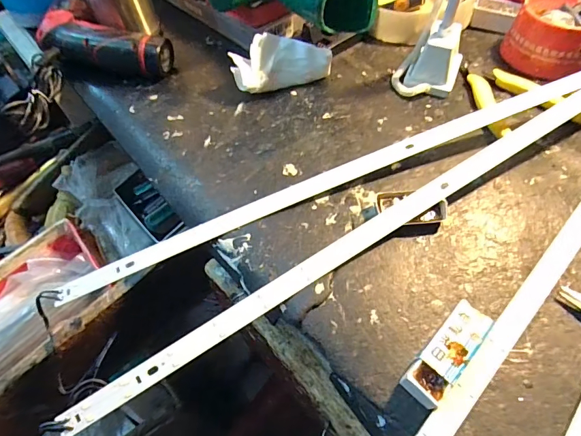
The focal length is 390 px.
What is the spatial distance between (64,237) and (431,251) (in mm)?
385

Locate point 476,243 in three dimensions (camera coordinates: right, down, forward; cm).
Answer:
(13.1, 1.8, 27.1)

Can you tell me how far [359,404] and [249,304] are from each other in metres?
0.09

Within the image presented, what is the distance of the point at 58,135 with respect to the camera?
0.55m

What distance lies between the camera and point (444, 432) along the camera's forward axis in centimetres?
20.7

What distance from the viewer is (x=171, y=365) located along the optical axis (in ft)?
0.81

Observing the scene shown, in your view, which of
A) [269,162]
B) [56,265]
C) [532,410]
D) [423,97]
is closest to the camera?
[532,410]

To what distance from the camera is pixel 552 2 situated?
0.38 metres

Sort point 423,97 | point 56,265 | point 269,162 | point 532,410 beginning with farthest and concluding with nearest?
point 56,265 > point 423,97 > point 269,162 > point 532,410

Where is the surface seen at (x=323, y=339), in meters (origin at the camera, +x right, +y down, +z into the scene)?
(0.021, 0.076, 0.242)

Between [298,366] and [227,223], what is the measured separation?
4.92 inches

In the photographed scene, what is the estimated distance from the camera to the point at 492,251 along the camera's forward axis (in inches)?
10.49

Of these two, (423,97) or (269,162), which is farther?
(423,97)

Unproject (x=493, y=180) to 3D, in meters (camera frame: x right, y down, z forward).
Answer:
(0.159, -0.029, 0.303)

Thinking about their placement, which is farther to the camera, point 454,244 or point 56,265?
point 56,265

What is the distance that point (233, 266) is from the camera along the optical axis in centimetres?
28.4

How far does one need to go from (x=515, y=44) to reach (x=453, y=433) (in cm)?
36.2

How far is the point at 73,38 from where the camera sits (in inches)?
15.23

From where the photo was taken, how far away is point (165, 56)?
39.9 centimetres

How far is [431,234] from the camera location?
0.908 feet

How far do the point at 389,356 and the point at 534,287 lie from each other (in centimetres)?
10.1

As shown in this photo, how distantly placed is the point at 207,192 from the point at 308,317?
5.32 inches

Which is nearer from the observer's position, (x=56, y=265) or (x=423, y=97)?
(x=423, y=97)
